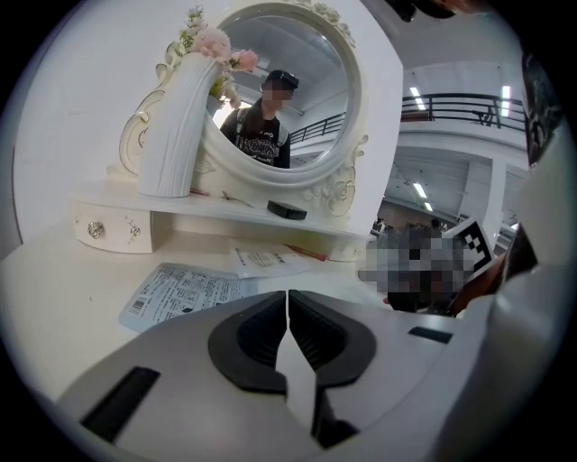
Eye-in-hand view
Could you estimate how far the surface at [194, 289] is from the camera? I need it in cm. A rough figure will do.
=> 14 cm
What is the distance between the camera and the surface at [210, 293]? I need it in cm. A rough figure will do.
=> 14 cm
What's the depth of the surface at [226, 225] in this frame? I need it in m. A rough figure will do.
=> 0.30 m
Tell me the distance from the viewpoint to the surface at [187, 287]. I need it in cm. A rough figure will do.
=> 14 cm
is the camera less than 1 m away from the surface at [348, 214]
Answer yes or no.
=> Yes
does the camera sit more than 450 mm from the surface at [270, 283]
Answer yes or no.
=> No
